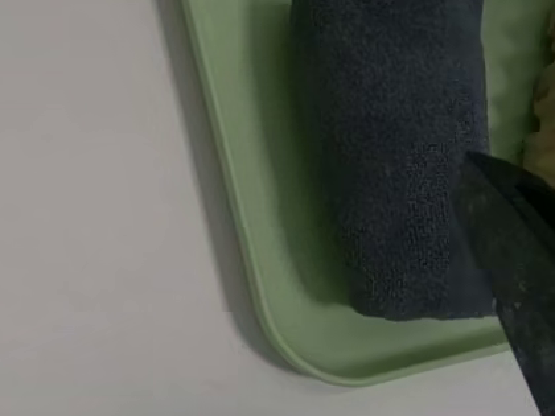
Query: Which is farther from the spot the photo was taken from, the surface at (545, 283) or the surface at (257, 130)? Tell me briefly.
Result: The surface at (257, 130), it's more distant.
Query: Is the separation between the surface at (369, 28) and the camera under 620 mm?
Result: yes
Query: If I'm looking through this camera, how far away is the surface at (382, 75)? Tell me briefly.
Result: Around 303 mm.
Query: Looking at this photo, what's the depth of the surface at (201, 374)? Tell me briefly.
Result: 306 mm or so.
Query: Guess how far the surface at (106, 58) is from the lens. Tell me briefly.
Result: Depth: 314 mm.
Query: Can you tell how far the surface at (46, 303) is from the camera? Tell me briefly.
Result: It's 289 mm away.
